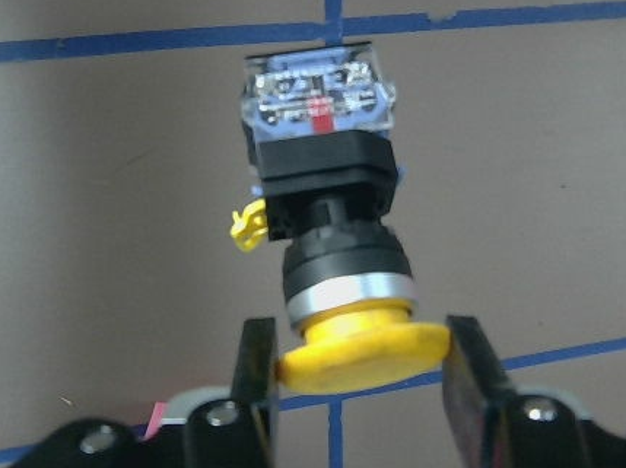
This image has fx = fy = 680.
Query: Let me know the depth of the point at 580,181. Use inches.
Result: It's about 17.0 in away.
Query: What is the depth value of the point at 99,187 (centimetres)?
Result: Around 36.2 cm.
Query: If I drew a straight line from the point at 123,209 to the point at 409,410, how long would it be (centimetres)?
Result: ~23.8 cm
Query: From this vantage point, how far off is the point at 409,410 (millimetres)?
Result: The point at 409,410 sits about 473 mm away.
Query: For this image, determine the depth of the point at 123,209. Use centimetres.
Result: Roughly 36.9 cm from the viewpoint.
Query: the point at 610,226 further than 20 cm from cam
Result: yes
